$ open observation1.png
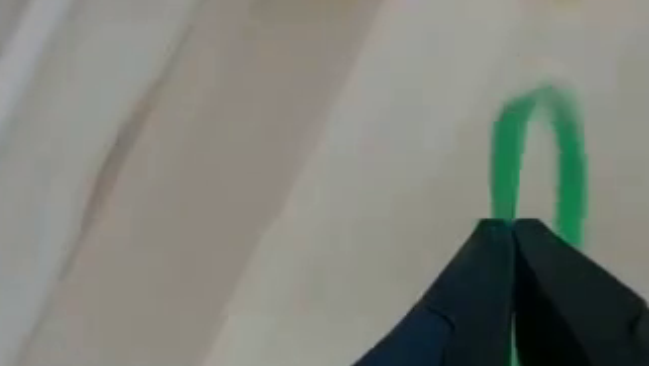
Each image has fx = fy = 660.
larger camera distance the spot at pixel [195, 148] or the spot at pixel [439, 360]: the spot at pixel [195, 148]
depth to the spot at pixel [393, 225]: 18 cm
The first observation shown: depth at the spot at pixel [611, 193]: 17 cm
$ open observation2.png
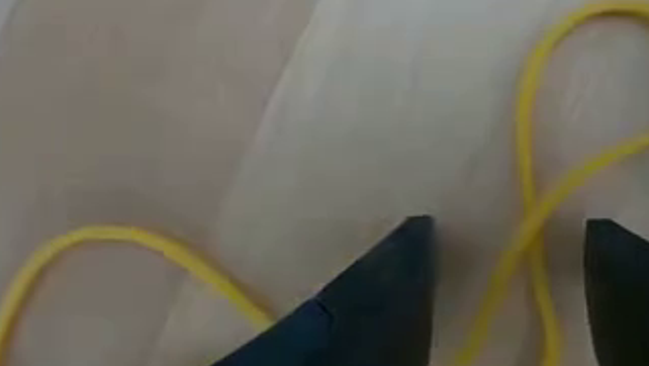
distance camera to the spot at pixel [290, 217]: 11 cm
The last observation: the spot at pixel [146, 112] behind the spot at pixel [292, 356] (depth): 4 cm
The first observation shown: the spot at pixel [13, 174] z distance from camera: 20 cm
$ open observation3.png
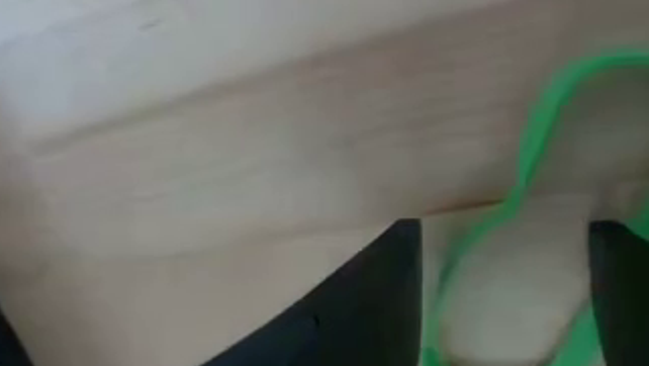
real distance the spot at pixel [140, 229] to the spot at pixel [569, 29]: 8 cm
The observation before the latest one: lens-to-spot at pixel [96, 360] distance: 11 cm
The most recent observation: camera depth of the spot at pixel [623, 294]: 8 cm
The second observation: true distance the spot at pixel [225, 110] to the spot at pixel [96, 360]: 4 cm
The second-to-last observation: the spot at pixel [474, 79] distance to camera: 10 cm
